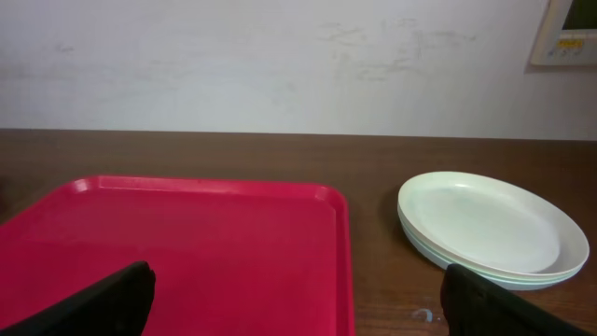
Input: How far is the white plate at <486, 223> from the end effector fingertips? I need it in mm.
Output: About 356 millimeters.
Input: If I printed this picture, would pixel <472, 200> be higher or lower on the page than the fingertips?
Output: Higher.
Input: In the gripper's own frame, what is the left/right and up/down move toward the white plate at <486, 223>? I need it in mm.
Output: Right 229 millimeters and down 142 millimeters.
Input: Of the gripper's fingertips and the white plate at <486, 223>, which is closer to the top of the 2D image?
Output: The white plate at <486, 223>.
